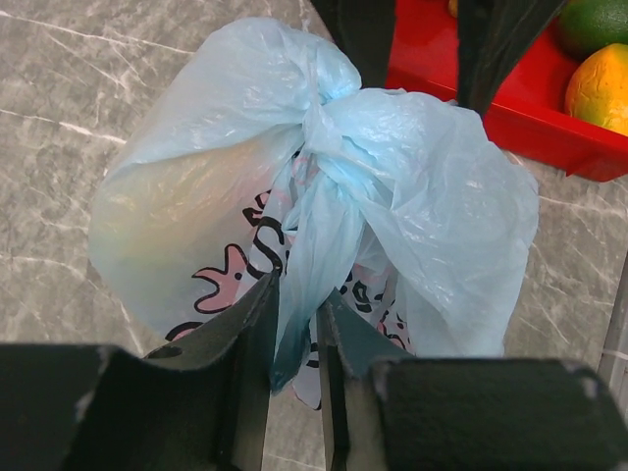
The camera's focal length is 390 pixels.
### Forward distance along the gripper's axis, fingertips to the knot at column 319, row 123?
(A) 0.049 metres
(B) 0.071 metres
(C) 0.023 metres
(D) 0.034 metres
(A)

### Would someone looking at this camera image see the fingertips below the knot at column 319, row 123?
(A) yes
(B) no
(A)

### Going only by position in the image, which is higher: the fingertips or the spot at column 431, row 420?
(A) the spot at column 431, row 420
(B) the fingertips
(B)

